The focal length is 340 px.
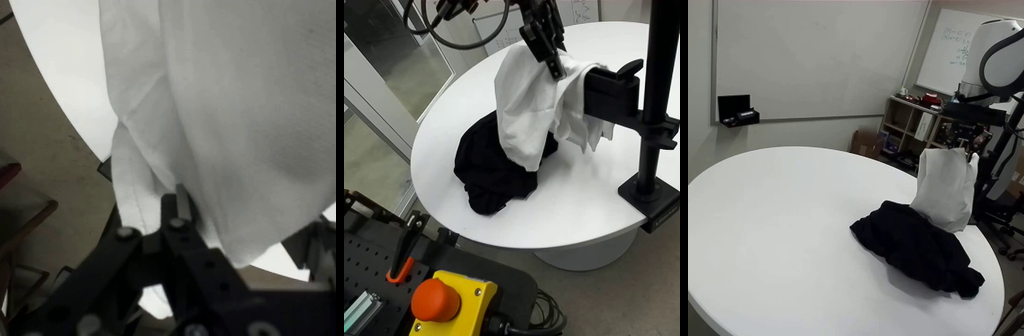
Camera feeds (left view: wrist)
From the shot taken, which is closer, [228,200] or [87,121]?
[228,200]

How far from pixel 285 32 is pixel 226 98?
29 mm

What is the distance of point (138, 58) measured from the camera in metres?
0.200

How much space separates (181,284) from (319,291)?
40 millimetres

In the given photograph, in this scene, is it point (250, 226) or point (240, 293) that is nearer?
point (240, 293)

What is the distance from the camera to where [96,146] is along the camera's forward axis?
1.511 feet

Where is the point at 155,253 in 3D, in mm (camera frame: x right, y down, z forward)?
(-4, 29, 118)

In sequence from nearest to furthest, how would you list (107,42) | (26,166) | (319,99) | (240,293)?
(240,293) < (319,99) < (107,42) < (26,166)

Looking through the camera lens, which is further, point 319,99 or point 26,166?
point 26,166

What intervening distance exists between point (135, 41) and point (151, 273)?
0.139 metres

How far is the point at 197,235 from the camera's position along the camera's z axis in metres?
0.121

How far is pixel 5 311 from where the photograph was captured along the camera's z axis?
49.63 inches

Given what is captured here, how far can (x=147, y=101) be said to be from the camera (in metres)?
0.190

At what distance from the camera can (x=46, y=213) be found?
62.21 inches

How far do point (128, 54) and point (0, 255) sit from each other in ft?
4.319

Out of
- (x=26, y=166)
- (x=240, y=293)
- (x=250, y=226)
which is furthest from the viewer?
(x=26, y=166)

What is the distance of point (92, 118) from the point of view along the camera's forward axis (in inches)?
17.28

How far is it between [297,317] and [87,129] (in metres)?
0.397

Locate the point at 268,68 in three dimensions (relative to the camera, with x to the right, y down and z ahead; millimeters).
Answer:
(34, -33, 114)

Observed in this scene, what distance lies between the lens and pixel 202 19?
0.421ft

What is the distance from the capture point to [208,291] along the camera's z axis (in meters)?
0.087

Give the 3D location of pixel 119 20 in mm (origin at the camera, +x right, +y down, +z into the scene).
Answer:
(-29, -88, 204)

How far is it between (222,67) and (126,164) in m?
0.099
